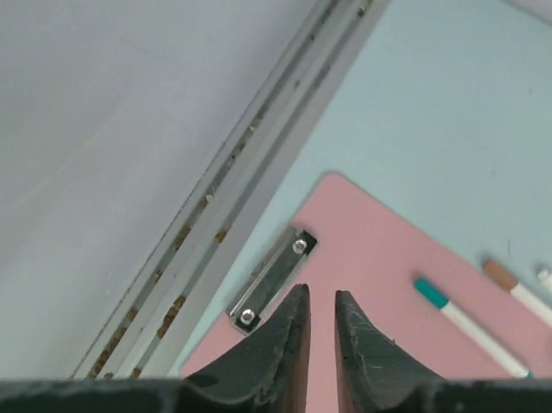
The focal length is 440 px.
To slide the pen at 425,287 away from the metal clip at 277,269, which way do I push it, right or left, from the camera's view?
right
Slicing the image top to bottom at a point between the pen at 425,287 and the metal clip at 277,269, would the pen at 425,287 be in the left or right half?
right
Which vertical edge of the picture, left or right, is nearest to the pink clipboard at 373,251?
right
